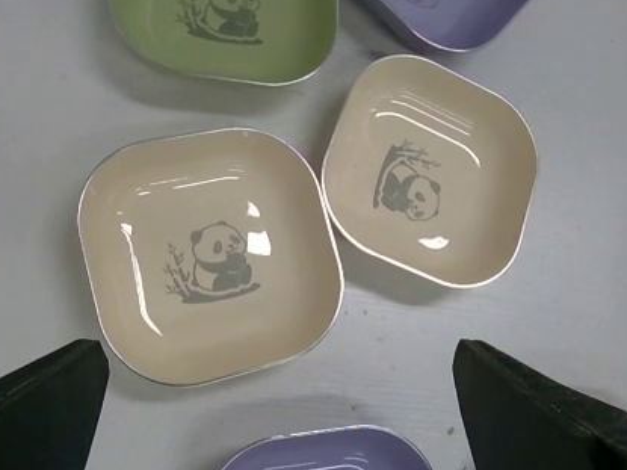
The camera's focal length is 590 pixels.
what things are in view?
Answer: cream, green and purple panda dishes, black gripper fingers
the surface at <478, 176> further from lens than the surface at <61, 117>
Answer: Yes
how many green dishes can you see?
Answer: there's one green dish, partly in view.
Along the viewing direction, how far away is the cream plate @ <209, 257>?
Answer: That's 14.5 in.
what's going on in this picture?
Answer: a gripper is held over a pale surface with several small square dishes in cream, green and purple, some showing panda designs.
